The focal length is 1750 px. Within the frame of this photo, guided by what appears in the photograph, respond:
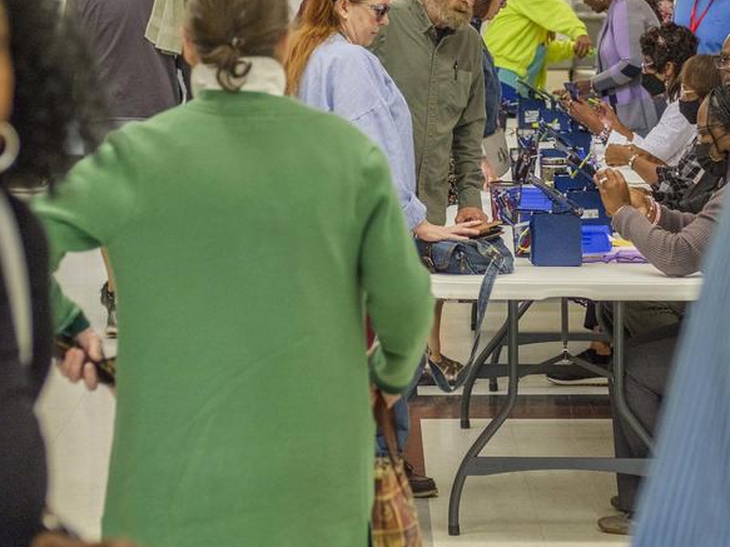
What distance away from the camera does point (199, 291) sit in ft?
7.78

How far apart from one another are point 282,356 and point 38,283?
2.94ft

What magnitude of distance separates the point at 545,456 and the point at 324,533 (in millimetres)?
2946

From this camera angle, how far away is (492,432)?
4736 millimetres

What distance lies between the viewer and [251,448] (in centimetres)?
236

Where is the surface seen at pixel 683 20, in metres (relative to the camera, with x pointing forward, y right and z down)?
(8.25, 1.51, -1.20)

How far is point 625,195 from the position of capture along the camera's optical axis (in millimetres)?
4522

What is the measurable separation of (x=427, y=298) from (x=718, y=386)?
4.23 ft

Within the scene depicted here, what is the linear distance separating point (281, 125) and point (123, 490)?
1.79 feet

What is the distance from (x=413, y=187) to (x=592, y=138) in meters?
2.71

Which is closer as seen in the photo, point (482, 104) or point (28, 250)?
point (28, 250)

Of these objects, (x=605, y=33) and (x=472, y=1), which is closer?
(x=472, y=1)

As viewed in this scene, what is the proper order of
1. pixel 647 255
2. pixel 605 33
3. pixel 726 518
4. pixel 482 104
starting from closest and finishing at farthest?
1. pixel 726 518
2. pixel 647 255
3. pixel 482 104
4. pixel 605 33

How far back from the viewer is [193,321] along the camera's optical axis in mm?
2367

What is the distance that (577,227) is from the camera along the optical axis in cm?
461

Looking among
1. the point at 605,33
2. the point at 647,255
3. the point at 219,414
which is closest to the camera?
the point at 219,414

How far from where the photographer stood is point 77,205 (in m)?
2.38

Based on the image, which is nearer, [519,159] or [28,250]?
[28,250]

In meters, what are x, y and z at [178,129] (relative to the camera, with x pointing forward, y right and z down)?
(2.45, -0.26, -0.20)

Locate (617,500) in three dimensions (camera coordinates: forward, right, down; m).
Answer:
(4.81, 0.69, 0.62)

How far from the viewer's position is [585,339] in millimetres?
6029

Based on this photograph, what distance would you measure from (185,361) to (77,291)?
5.83 meters

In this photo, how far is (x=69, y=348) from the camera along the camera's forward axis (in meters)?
2.39
